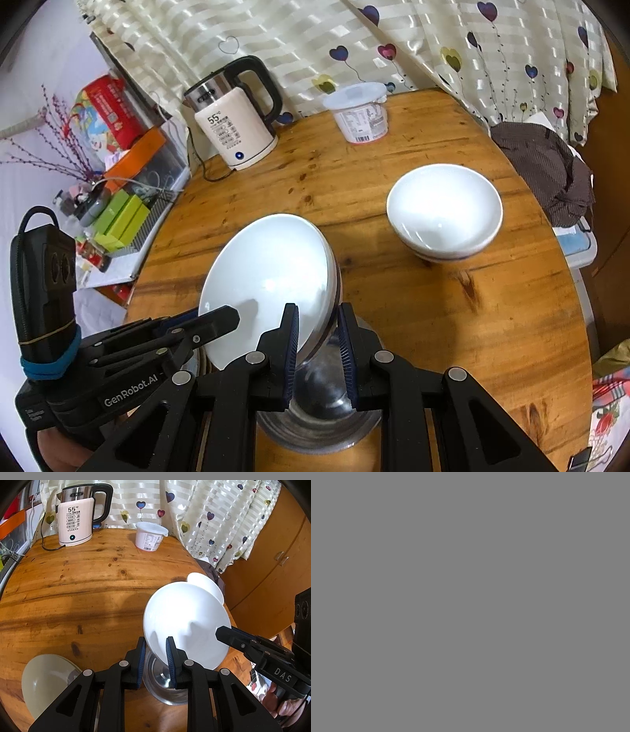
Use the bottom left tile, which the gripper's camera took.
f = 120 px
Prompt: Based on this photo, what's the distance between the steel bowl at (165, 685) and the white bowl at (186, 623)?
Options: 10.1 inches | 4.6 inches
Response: 4.6 inches

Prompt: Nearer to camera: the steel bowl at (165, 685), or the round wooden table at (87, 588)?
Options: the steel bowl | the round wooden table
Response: the steel bowl

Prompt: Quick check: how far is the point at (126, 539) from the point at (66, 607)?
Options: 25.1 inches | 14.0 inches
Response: 14.0 inches

